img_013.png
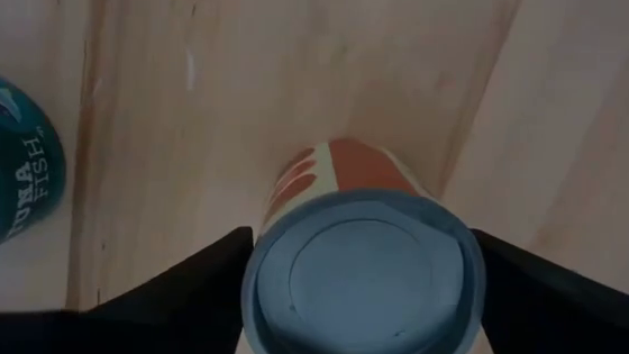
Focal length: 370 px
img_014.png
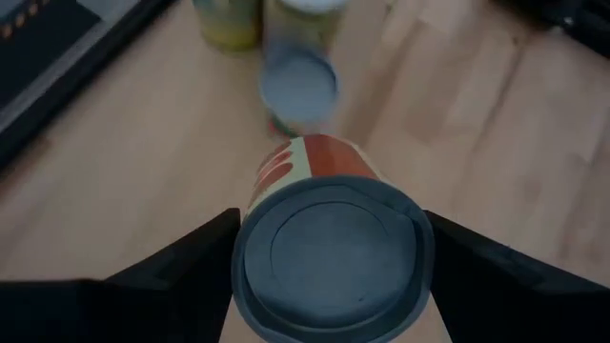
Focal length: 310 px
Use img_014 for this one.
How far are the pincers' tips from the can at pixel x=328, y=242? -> ~16 millimetres.
